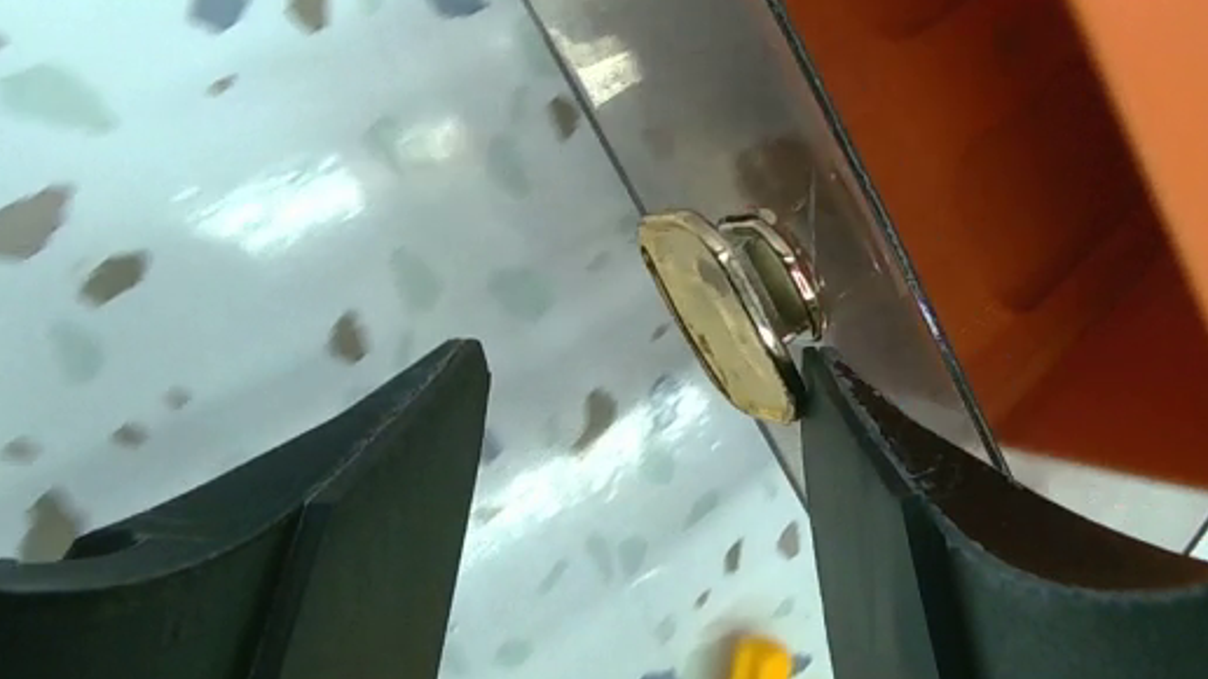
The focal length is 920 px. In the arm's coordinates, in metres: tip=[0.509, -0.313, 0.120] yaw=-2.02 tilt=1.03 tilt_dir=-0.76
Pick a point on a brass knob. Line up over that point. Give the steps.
Brass knob: at (738, 286)
Where the gripper would land: (476, 344)
Error right in the image ≈ 0.010 m
Error up in the image ≈ 0.012 m
Image right, in the arm's axes = (cos(yaw), sin(yaw)) = (cos(-2.02), sin(-2.02)) = (-0.434, -0.901)
Image up, in the arm's axes = (-sin(yaw), cos(yaw)) = (0.901, -0.434)
Move = error right × image right + error up × image up = 0.010 × (-0.434, -0.901) + 0.012 × (0.901, -0.434) = (0.006, -0.014) m
New position = tip + move = (0.509, -0.313) + (0.006, -0.014) = (0.515, -0.327) m
Length of the move = √(0.006² + (-0.014)²) = 0.015 m
Lined up before moving (within 0.02 m)? 0.015 < 0.02, so yes
